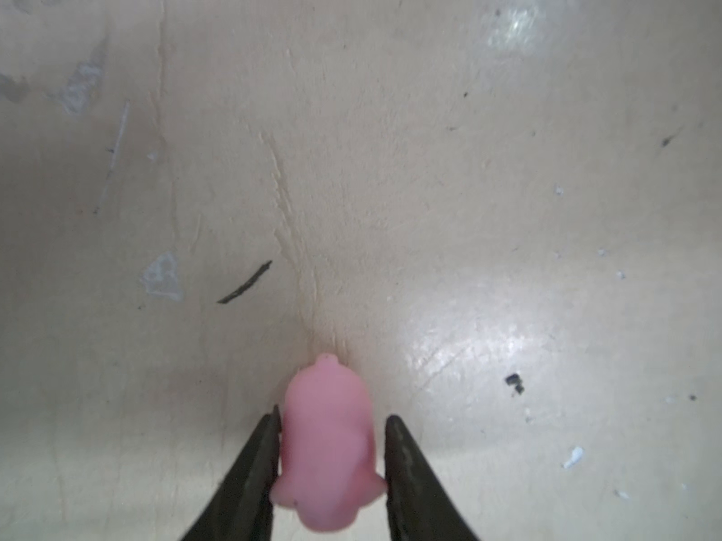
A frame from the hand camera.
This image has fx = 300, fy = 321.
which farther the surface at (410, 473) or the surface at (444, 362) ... surface at (444, 362)
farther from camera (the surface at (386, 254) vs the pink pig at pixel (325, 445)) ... surface at (386, 254)
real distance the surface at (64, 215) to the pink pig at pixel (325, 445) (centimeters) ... 12
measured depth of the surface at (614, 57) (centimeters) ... 11
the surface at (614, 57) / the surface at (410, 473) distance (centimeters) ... 14
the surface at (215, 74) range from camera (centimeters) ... 10
